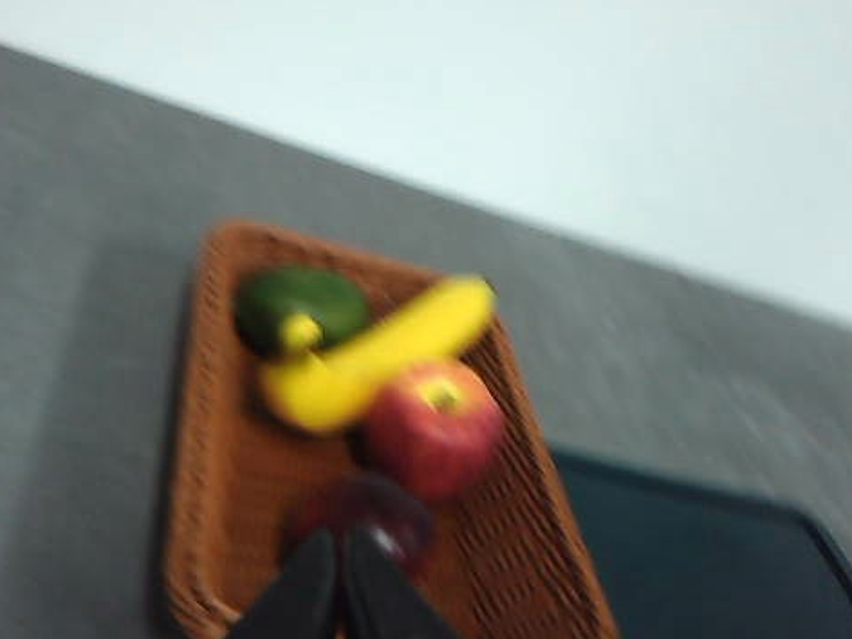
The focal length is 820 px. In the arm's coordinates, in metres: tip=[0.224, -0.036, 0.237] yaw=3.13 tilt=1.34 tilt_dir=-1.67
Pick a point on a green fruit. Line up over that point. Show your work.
Green fruit: pixel (302, 304)
Spot straight below the gripper: below the image
Offset right in the image ≈ 0.029 m
Offset up in the image ≈ 0.313 m
Image right, in the arm's axes = (cos(yaw), sin(yaw)) = (cos(3.13), sin(3.13)) = (-1.000, 0.012)
Image up, in the arm's axes = (-sin(yaw), cos(yaw)) = (-0.012, -1.000)
Move = offset right × image right + offset up × image up = 0.029 × (-1.000, 0.012) + 0.313 × (-0.012, -1.000) = (-0.033, -0.313) m
Goal = tip + move = (0.224, -0.036) + (-0.033, -0.313) = (0.191, -0.349) m
Length of the move = √((-0.033)² + (-0.313)²) = 0.315 m
Lined up before moving (within 0.02 m)? 0.315 ≥ 0.02, so no
